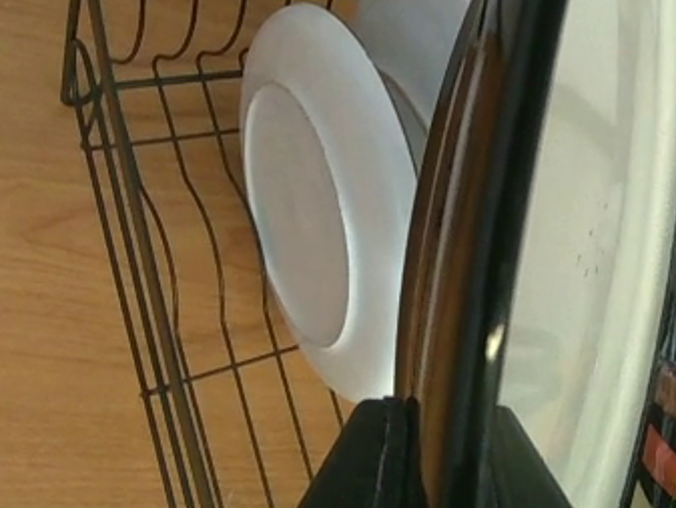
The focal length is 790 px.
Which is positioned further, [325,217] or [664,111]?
[325,217]

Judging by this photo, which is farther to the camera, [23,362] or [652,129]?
[23,362]

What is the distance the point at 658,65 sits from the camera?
7.24 inches

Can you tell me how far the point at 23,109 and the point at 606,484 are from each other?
1.240ft

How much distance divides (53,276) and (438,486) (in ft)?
1.32

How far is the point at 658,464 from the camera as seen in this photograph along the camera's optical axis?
212mm

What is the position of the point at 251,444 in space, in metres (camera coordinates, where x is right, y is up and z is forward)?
(-0.047, -0.106, 0.465)

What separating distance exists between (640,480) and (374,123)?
0.547 ft

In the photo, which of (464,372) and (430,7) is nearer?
(464,372)

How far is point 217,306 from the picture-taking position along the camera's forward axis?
0.47 metres

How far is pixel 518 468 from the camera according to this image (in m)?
0.07

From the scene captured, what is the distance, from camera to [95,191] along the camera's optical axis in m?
0.46

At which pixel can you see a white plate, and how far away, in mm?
[315,207], 367 mm

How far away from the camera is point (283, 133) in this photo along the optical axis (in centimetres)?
38.6

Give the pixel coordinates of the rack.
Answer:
(125,147)

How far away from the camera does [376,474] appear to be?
0.07 metres

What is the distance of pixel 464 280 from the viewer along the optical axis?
7.3 cm

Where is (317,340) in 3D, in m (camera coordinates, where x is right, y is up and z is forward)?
(-0.009, -0.042, 0.400)

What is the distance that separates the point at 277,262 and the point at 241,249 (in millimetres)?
54
